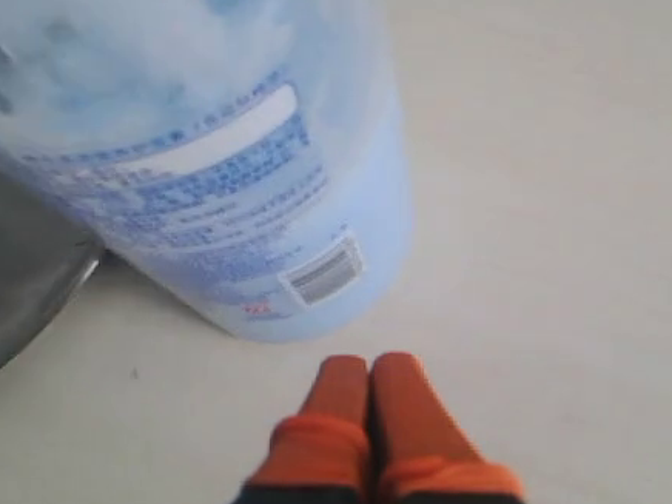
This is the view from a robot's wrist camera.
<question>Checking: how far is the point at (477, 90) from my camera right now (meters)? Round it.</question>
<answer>0.28 meters</answer>
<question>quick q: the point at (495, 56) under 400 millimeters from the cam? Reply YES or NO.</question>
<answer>YES</answer>
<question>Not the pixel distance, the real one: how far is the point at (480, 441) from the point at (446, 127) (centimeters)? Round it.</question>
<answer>11 centimeters</answer>
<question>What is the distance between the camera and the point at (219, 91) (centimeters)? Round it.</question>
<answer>11 centimeters</answer>
